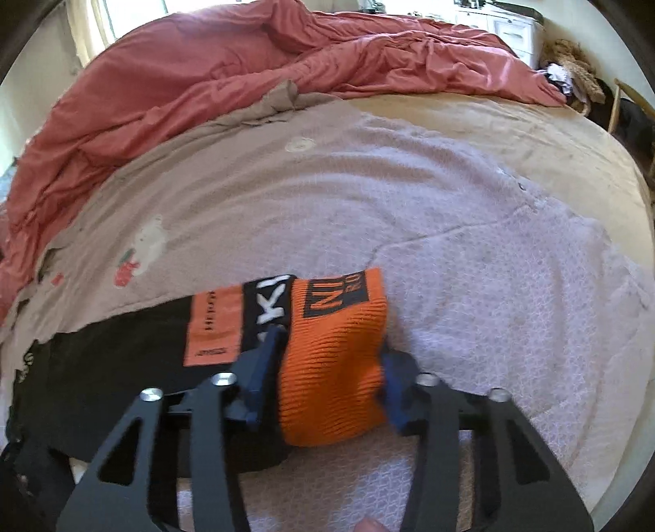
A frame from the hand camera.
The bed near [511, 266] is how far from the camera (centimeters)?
Along the camera's viewing axis, the bed near [511, 266] is 12.1 centimeters out.
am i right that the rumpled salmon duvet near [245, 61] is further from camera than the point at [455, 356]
Yes.
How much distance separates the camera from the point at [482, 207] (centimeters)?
The depth of the point at [482, 207] is 15.1 centimeters.
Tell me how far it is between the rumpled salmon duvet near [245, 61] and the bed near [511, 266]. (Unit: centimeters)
The bed near [511, 266] lies at a distance from the rumpled salmon duvet near [245, 61] of about 67.5 centimeters.
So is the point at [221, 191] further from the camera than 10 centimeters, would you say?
Yes.
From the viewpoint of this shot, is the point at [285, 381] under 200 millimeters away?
Yes.
